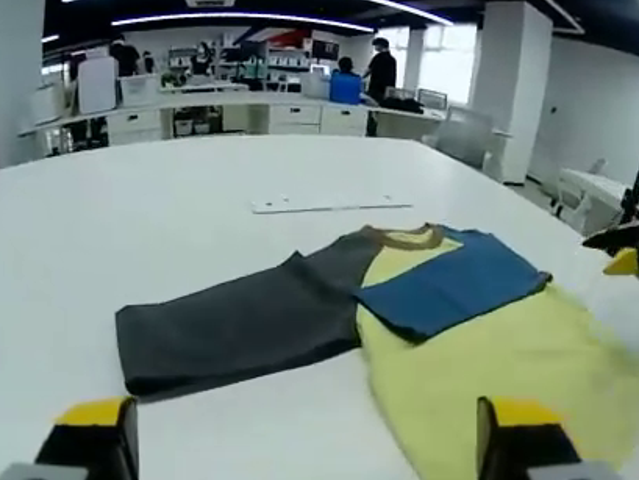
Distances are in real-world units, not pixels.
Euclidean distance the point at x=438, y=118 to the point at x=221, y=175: 2689 mm
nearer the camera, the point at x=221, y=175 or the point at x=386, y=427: the point at x=386, y=427
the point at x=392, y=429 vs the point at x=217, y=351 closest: the point at x=392, y=429
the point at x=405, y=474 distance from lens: 173 mm
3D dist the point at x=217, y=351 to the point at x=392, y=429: 152 mm
